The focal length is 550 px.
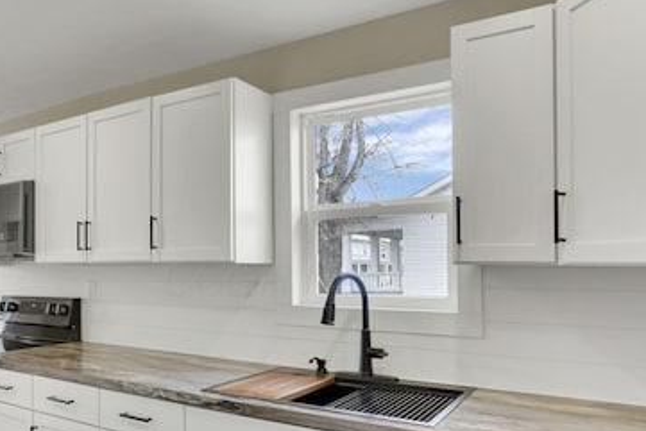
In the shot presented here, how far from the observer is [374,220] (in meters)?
2.38

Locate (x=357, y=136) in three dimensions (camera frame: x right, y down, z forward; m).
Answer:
(0.14, -0.33, 2.47)

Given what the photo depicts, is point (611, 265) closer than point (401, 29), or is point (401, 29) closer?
point (611, 265)

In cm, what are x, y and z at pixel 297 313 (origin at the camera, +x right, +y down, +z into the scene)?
(-12, 44, 238)

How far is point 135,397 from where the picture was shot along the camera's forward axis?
195 centimetres

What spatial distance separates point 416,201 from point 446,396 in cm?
78

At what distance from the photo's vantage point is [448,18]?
2213 mm

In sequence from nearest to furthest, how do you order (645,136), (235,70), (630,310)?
(645,136) < (630,310) < (235,70)

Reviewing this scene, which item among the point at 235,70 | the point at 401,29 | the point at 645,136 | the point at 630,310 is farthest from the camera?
the point at 235,70

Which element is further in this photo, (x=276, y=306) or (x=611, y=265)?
(x=276, y=306)

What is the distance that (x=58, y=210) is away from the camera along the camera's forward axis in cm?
281

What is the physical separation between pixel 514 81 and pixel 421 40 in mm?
605

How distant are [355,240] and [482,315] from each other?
0.65 m

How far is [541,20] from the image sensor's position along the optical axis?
5.71 ft

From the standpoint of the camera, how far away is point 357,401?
1910mm

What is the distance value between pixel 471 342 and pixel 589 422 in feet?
1.73

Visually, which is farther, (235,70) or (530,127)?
(235,70)

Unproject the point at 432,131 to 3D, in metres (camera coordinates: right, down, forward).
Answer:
(0.43, -0.33, 2.30)

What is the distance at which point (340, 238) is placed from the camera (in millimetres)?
2455

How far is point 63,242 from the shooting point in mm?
2775

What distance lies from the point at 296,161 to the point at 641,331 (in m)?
1.47

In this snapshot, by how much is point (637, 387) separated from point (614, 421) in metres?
0.24

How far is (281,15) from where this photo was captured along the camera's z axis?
7.75 ft
